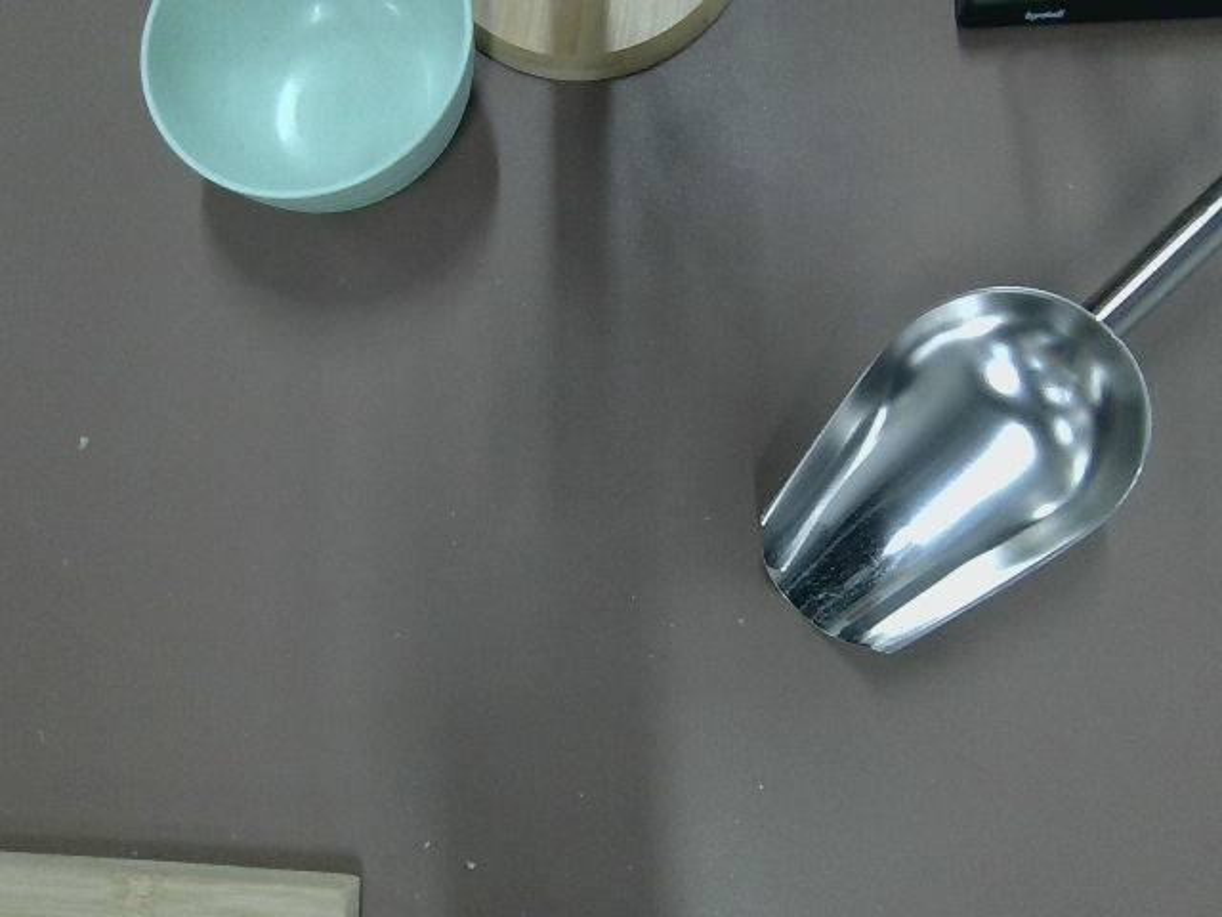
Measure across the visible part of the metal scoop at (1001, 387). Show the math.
Actual span ≈ 9.7 cm
Edges: (948, 303), (1092, 532)
Apparent span = sqrt((1092 - 948)^2 + (532 - 303)^2) = 271 px
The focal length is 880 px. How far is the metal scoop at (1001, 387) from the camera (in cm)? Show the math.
Depth = focal length * actual span / apparent span = 880 * 9.7 / 271 = 31.5 cm
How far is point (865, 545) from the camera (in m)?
0.34
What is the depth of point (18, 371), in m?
0.40
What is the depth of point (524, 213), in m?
0.39
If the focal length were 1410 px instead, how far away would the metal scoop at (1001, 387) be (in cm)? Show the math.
Depth = focal length * actual span / apparent span = 1410 * 9.7 / 271 = 50.5 cm
